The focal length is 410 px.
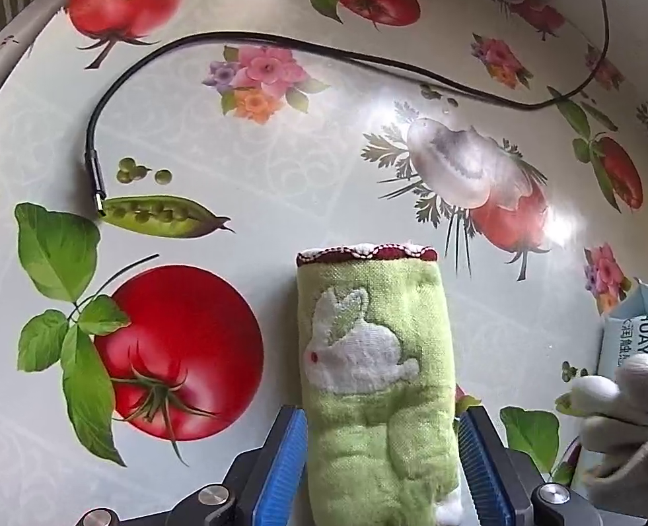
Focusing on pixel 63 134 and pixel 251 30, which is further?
pixel 251 30

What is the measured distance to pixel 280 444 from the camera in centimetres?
9.5

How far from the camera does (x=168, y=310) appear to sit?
0.496 feet

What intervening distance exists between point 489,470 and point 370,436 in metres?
0.059

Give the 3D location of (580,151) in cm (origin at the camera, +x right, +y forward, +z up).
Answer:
(19.1, 25.9, 9.2)

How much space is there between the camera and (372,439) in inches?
5.16

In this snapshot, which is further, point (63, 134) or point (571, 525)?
point (63, 134)

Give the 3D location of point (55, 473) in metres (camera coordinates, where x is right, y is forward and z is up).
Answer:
(-0.111, 0.120, -0.077)

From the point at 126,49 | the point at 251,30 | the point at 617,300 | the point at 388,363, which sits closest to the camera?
the point at 388,363

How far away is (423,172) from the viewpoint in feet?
0.666

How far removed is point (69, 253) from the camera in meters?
0.144

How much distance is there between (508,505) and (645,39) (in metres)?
0.446

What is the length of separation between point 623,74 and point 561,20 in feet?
0.317

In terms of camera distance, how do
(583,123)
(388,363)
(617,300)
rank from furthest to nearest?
(583,123)
(617,300)
(388,363)

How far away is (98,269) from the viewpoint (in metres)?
0.147

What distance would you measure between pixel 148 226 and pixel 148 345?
4.8 cm

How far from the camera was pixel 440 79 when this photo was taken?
0.221 meters

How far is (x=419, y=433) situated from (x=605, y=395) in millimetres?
66

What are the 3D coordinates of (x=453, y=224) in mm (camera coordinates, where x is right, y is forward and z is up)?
(65, 199, 21)

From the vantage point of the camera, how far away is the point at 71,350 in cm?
13.6

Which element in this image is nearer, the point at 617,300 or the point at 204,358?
the point at 204,358

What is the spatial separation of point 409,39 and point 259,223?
16.4 cm

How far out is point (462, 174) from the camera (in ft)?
0.692
